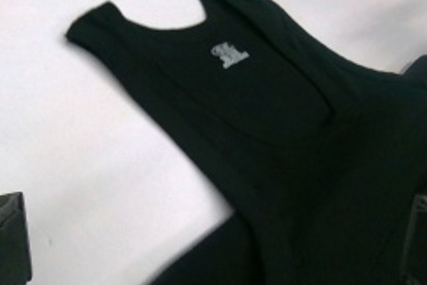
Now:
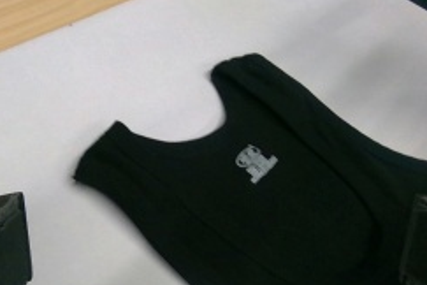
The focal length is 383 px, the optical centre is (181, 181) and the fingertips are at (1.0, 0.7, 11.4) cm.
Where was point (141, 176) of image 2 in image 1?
[125, 43]
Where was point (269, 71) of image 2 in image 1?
out of view
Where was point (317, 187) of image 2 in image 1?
[282, 78]
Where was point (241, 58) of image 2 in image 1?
out of view
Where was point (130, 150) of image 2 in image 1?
[119, 24]
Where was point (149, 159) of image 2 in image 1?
[134, 34]
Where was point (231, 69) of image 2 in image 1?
out of view
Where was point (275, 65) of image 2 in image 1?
out of view
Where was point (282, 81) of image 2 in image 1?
[261, 1]
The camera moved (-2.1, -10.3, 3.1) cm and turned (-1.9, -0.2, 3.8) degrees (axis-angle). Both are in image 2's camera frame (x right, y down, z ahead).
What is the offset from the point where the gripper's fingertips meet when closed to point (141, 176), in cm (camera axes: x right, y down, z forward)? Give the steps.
Same point in image 1: (125, 43)
Lens distortion: small
Corrected for the turn = (125, 43) rotated by (1.9, 0.2, -3.8) degrees = (116, 33)
Shift in y = 33 − 176 = -143 px
Pixels from centre = 33 − 181 = -148 px
Depth = (focal length × move down − pixels from centre × move ahead) / shift = (383 × (-10.3) − (-148) × 3.1) / (-143) = (-3944.9 − (-458.8)) / (-143) = -3486.1 / (-143) = 24.4 cm
Right of the camera = (x − centre x) × depth / focal length = (141 − 181) × 24.4 / 383 = -2.5 cm
Down from the camera = (y − centre y) × depth / focal length = (176 − 181) × 24.4 / 383 = -0.3 cm
Offset = (right, down, depth) − fingertips = (-2.5, -0.3, 24.4) − (1.0, 0.7, 11.4) = (-3.5, -1.0, 13.0) cm
Is that point where the fingertips would close? no
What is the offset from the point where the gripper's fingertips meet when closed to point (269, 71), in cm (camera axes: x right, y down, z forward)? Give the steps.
Same point in image 1: out of view, so can't triangulate
Depth by eye ≈ 33.0 cm
Right of the camera = (x − centre x) × depth / focal length = (269 − 181) × 33.0 / 383 = 7.6 cm
Down from the camera = (y − centre y) × depth / focal length = (71 − 181) × 33.0 / 383 = -9.5 cm
Offset = (right, down, depth) − fingertips = (7.6, -9.5, 33.0) − (1.0, 0.7, 11.4) = (6.6, -10.2, 21.6) cm
Is that point where the fingertips would close? no
